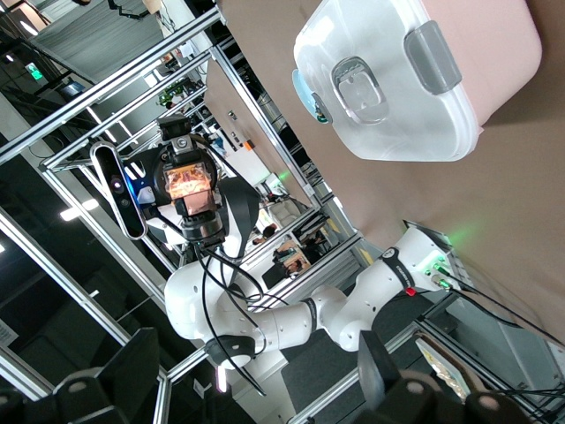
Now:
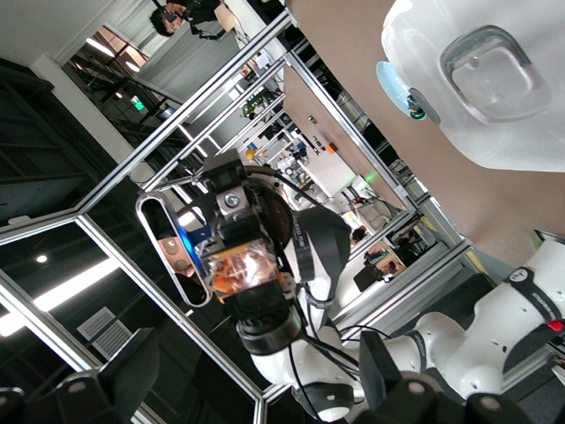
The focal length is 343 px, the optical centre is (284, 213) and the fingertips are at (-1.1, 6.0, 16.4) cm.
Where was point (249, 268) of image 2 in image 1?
[193, 181]
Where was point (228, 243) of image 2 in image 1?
[180, 165]
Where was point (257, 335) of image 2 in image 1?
[195, 225]
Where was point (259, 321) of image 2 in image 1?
[196, 217]
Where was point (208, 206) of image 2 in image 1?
[151, 157]
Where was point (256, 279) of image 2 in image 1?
[197, 188]
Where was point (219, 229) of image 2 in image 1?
[176, 157]
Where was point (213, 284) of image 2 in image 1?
[169, 189]
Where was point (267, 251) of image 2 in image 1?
[207, 172]
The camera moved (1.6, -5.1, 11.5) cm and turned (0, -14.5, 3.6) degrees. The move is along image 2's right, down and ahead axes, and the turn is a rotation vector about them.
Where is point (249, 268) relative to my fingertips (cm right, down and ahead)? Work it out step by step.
Same point in image 1: (193, 181)
Lens distortion: small
Without the rotation = (193, 181) rotated by (0, 14.5, -3.6) degrees = (280, 185)
Disparity in y = 185 - 268 = -83 px
Pixels from centre = 185 - 213 = -28 px
Depth = (focal length × move down - pixels from centre × move ahead) / disparity = (343 × (-5.1) - (-28) × 11.5) / (-83) = (-1749.3 - (-322)) / (-83) = -1427.3 / (-83) = 17.2 cm
Right of the camera = (x - centre x) × depth / focal length = (249 - 284) × 17.2 / 343 = -1.8 cm
Down from the camera = (y - centre y) × depth / focal length = (268 - 213) × 17.2 / 343 = 2.8 cm
Offset = (right, down, depth) - fingertips = (-1.8, 2.8, 17.2) - (-1.1, 6.0, 16.4) = (-0.7, -3.2, 0.8) cm
Between the fingers? no
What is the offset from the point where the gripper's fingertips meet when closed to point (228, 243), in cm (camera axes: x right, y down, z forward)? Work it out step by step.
Same point in image 1: (180, 165)
Lens distortion: small
Without the rotation = (180, 165) rotated by (0, 14.5, -3.6) degrees = (267, 171)
Disparity in y = 171 - 243 = -72 px
Pixels from centre = 171 - 213 = -42 px
Depth = (focal length × move down - pixels from centre × move ahead) / disparity = (343 × (-5.1) - (-42) × 11.5) / (-72) = (-1749.3 - (-483)) / (-72) = -1266.3 / (-72) = 17.6 cm
Right of the camera = (x - centre x) × depth / focal length = (228 - 284) × 17.6 / 343 = -2.9 cm
Down from the camera = (y - centre y) × depth / focal length = (243 - 213) × 17.6 / 343 = 1.5 cm
Offset = (right, down, depth) - fingertips = (-2.9, 1.5, 17.6) - (-1.1, 6.0, 16.4) = (-1.8, -4.5, 1.2) cm
Between the fingers? no
